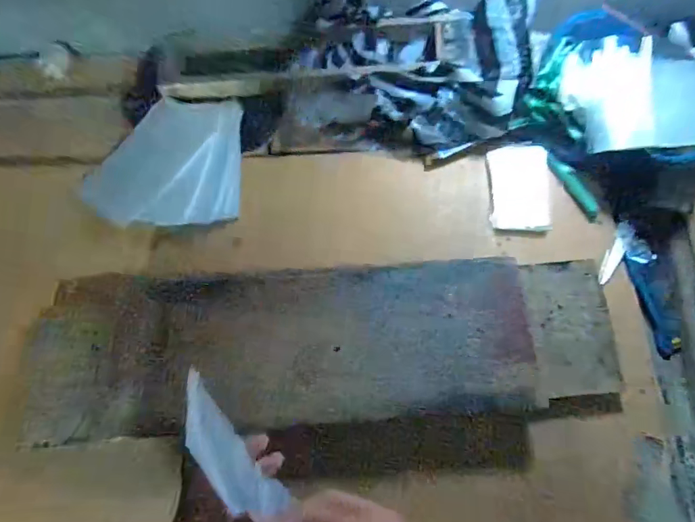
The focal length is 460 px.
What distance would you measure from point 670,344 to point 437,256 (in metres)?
0.319

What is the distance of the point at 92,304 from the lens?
1.746ft

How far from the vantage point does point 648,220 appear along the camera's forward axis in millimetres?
604

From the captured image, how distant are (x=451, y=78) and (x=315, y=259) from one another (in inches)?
12.60

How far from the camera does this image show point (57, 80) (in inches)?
27.16

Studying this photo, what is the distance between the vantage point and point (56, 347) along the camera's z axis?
20.81 inches

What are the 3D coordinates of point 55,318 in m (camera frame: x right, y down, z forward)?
(-0.343, 0.067, 0.537)

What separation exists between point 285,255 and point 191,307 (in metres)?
0.193

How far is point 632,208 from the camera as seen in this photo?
608 mm

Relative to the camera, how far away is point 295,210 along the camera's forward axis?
0.697 m

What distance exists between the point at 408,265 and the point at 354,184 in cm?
19.0

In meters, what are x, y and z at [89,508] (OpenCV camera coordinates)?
(-0.398, 0.381, 0.705)

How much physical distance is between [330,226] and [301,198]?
0.203 ft

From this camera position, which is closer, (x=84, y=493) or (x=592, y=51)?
(x=592, y=51)

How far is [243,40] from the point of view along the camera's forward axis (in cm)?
66.5

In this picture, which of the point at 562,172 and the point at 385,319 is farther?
the point at 562,172

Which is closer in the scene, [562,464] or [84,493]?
[562,464]

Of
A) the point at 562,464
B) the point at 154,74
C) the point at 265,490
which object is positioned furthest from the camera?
the point at 154,74

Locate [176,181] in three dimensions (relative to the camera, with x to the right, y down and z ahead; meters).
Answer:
(-0.236, -0.110, 0.632)

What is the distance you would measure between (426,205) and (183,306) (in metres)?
0.362

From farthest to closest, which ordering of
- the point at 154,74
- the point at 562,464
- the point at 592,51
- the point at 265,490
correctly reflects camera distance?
the point at 154,74 → the point at 592,51 → the point at 562,464 → the point at 265,490

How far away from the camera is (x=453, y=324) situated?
20.99 inches

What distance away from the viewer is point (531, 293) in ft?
1.835
